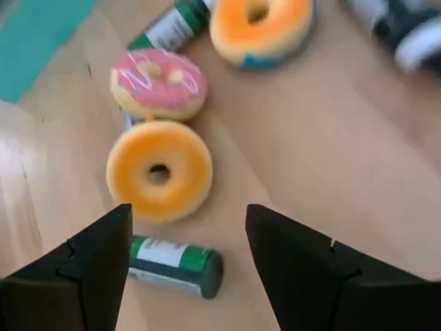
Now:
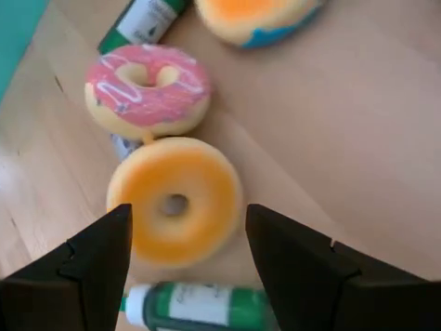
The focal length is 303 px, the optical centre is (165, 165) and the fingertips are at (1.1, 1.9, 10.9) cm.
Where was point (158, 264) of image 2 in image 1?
[139, 216]
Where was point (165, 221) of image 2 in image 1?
[150, 184]
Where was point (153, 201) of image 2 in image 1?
[143, 166]
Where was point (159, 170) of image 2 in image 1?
[151, 142]
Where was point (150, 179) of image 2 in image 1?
[144, 148]
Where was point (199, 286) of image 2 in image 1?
[166, 240]
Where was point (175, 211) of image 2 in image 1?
[158, 178]
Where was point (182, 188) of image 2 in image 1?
[166, 160]
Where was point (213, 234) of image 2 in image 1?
[184, 200]
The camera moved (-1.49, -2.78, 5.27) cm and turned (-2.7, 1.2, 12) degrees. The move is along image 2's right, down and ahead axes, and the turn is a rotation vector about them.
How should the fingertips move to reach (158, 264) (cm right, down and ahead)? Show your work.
Match in image 1: (139, 216)
Lens distortion: small
Corrected for the turn = (139, 216) rotated by (2.7, -1.2, -12) degrees = (142, 207)
Disparity in y = 207 - 264 = -57 px
Pixels from centre = 207 - 165 = 42 px
Depth = (focal length · move down - pixels from centre · move ahead) / disparity = (303 · (-2.78) - 42 · 5.27) / (-57) = (-842.34 - 221.34) / (-57) = -1063.68 / (-57) = 18.7 cm
Right of the camera = (x - centre x) · depth / focal length = (158 - 165) · 18.7 / 303 = -0.4 cm
Down from the camera = (y - centre y) · depth / focal length = (264 - 165) · 18.7 / 303 = 6.1 cm
From the fingertips = (right, down, depth) - fingertips = (-0.4, 6.1, 18.7) - (1.1, 1.9, 10.9) = (-1.5, 4.2, 7.8) cm
Would closing now pinch that exact spot? no
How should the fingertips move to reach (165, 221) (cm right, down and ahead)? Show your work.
Match in image 1: (150, 184)
Lens distortion: small
Corrected for the turn = (150, 184) rotated by (2.7, -1.2, -12) degrees = (147, 173)
Disparity in y = 173 - 221 = -48 px
Pixels from centre = 173 - 165 = 8 px
Depth = (focal length · move down - pixels from centre · move ahead) / disparity = (303 · (-2.78) - 8 · 5.27) / (-48) = (-842.34 - 42.16) / (-48) = -884.5 / (-48) = 18.4 cm
Right of the camera = (x - centre x) · depth / focal length = (165 - 165) · 18.4 / 303 = 0.0 cm
Down from the camera = (y - centre y) · depth / focal length = (221 - 165) · 18.4 / 303 = 3.4 cm
From the fingertips = (right, down, depth) - fingertips = (0.0, 3.4, 18.4) - (1.1, 1.9, 10.9) = (-1.1, 1.5, 7.5) cm
Would closing now pinch that exact spot? no
